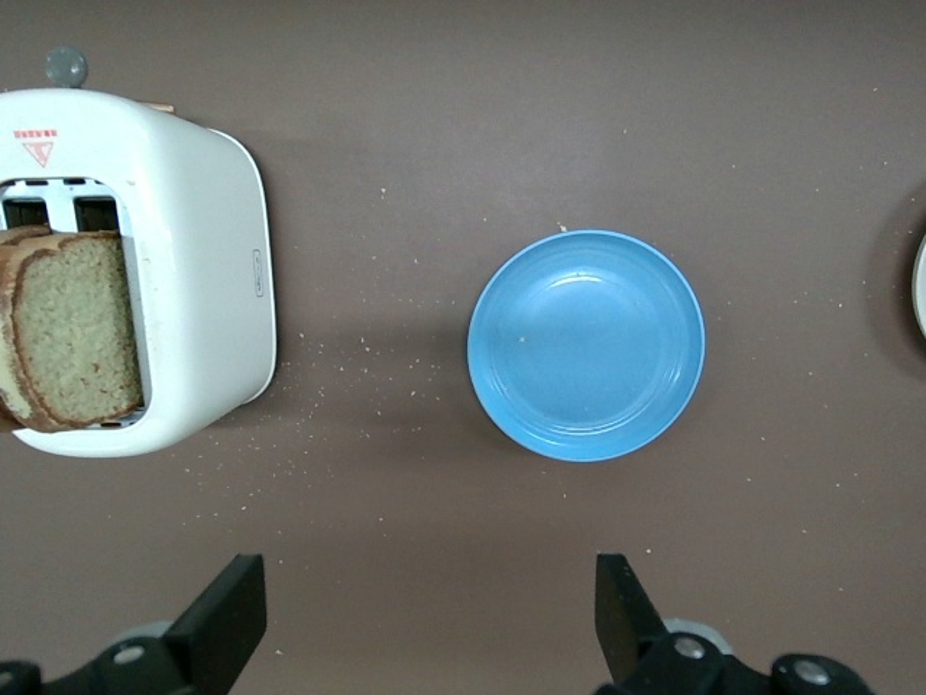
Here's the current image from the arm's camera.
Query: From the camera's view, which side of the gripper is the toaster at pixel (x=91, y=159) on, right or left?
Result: left
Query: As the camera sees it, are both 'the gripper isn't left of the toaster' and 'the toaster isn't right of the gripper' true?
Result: yes
